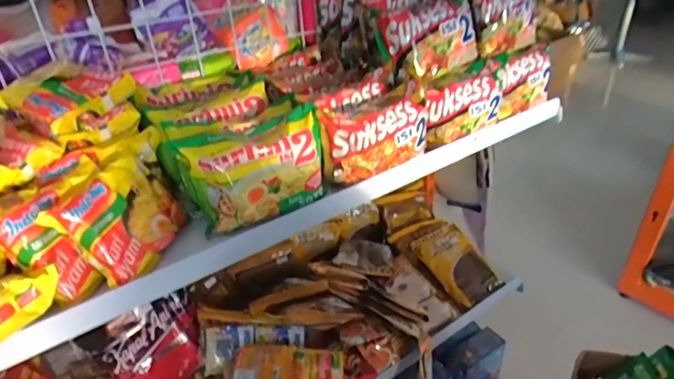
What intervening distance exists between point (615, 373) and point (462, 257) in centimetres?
32.7

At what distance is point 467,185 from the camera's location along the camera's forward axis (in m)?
1.03

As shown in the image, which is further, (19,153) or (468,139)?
(468,139)

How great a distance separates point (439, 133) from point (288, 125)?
228 mm

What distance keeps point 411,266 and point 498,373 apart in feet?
1.38

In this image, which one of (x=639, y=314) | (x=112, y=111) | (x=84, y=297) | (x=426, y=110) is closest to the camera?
(x=84, y=297)

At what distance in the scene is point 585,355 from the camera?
0.73m

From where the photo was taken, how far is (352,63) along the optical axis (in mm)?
729

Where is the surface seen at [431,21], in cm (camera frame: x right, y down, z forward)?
(12.9, -23.0, 63.0)

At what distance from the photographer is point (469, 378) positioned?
41.78 inches

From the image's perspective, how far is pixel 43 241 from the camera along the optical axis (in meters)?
0.41

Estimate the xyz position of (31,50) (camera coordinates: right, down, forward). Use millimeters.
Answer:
(-438, -199, 659)

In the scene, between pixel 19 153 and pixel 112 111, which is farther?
pixel 112 111

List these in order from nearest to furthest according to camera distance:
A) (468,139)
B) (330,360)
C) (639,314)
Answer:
(468,139), (330,360), (639,314)

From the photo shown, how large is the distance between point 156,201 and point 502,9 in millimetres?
578

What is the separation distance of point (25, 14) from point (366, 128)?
202.9 cm

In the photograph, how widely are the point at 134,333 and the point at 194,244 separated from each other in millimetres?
310

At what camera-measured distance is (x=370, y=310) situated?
2.628ft

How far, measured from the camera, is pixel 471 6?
67.3 centimetres

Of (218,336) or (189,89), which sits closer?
(189,89)

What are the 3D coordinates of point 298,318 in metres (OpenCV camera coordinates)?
(-0.063, 0.212, 0.754)

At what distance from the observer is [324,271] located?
838 mm

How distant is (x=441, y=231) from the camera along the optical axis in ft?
3.28
